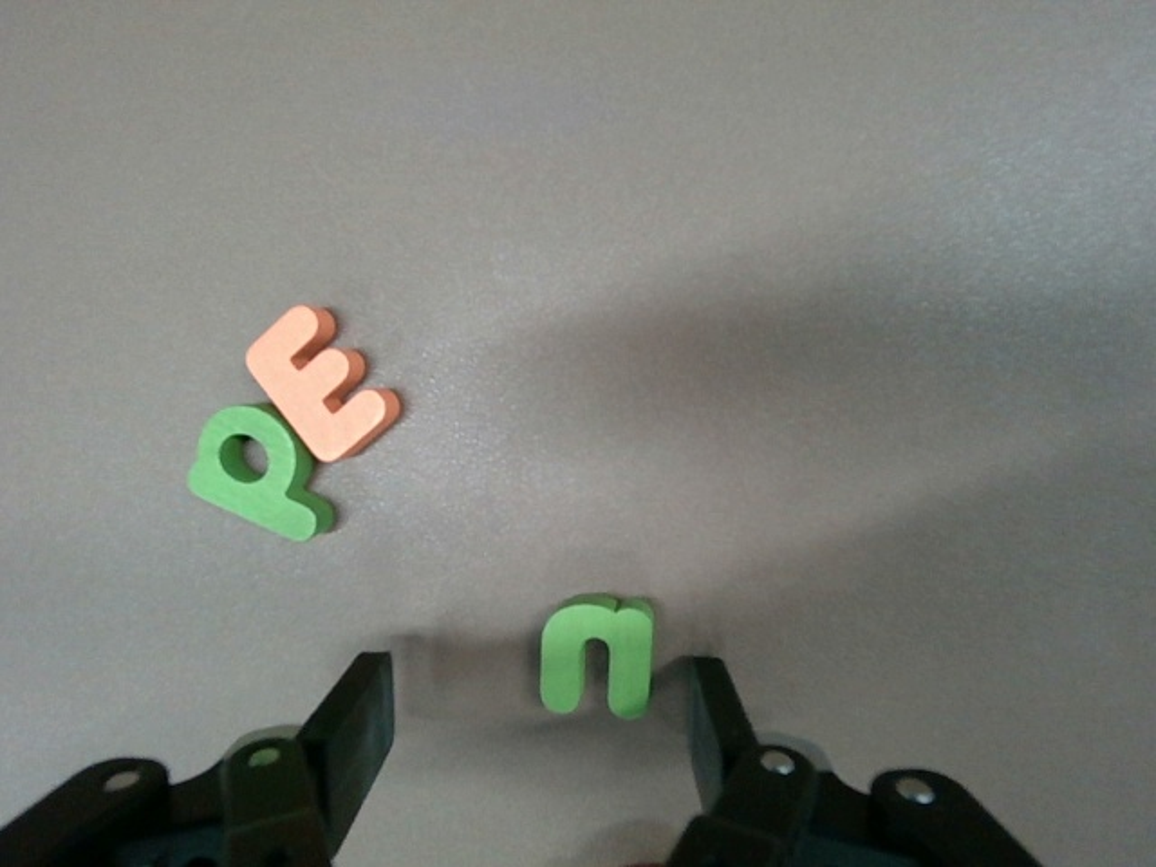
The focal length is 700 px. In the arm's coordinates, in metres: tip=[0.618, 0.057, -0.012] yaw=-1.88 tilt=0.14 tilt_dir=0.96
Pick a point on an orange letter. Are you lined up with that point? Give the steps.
Orange letter: pixel (307, 380)
Going straight down, the gripper lands at: (539, 705)
Offset right in the picture ≈ -0.046 m
Offset up in the picture ≈ 0.076 m
Picture right, in the arm's axes = (cos(yaw), sin(yaw)) = (cos(-1.88), sin(-1.88)) = (-0.304, -0.953)
Picture up, in the arm's axes = (-sin(yaw), cos(yaw)) = (0.953, -0.304)
Move = offset right × picture right + offset up × picture up = -0.046 × (-0.304, -0.953) + 0.076 × (0.953, -0.304) = (0.086, 0.021) m
Target = tip + move = (0.618, 0.057) + (0.086, 0.021) = (0.704, 0.078) m
Length of the move = √(0.086² + 0.021²) = 0.089 m
Lined up (within 0.02 m)? 0.089 ≥ 0.02, so no
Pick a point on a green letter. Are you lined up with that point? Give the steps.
Green letter: pixel (271, 497)
Going straight down, the gripper lands at: (539, 705)
Offset right in the picture ≈ -0.056 m
Offset up in the picture ≈ 0.050 m
Picture right, in the arm's axes = (cos(yaw), sin(yaw)) = (cos(-1.88), sin(-1.88)) = (-0.304, -0.953)
Picture up, in the arm's axes = (-sin(yaw), cos(yaw)) = (0.953, -0.304)
Move = offset right × picture right + offset up × picture up = -0.056 × (-0.304, -0.953) + 0.050 × (0.953, -0.304) = (0.065, 0.038) m
Target = tip + move = (0.618, 0.057) + (0.065, 0.038) = (0.683, 0.095) m
Length of the move = √(0.065² + 0.038²) = 0.075 m
Lined up (within 0.02 m)? 0.075 ≥ 0.02, so no
